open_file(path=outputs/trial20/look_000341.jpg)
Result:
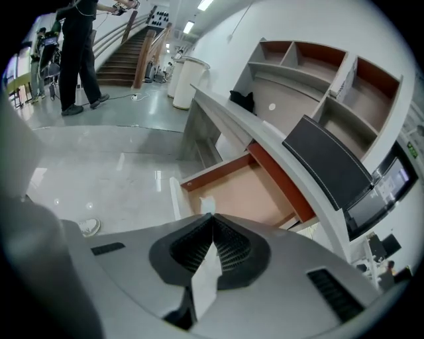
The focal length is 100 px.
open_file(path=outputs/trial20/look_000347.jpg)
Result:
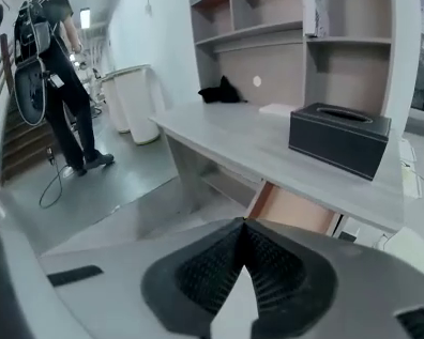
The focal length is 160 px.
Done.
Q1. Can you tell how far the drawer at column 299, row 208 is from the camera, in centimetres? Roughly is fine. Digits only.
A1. 37

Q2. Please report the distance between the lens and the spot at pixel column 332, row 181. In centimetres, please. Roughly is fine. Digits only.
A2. 25

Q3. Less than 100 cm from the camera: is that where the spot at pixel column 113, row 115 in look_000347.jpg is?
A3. No

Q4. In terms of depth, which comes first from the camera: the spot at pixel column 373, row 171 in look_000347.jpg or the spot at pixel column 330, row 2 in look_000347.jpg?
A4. spot at pixel column 373, row 171 in look_000347.jpg

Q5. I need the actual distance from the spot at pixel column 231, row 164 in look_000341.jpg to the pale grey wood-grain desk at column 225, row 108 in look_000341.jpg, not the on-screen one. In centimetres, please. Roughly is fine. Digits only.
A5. 15

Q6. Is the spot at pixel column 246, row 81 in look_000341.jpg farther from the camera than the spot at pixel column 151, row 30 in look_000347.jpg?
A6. No

